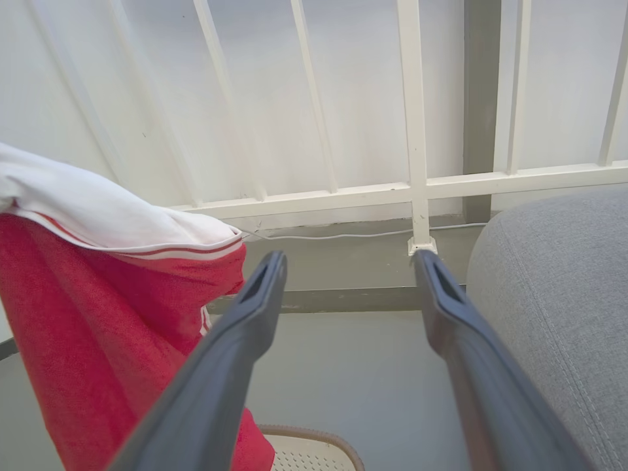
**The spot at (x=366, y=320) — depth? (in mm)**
I'd estimate 738 millimeters.

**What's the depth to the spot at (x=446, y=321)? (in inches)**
I'd estimate 3.1 inches.

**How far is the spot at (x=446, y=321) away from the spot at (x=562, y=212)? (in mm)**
Around 395 millimeters.

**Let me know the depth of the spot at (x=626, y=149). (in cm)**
Its depth is about 75.3 centimeters.

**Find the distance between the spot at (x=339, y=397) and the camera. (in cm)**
It's roughly 59.5 centimeters from the lens.

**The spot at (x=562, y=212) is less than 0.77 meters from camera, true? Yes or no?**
yes

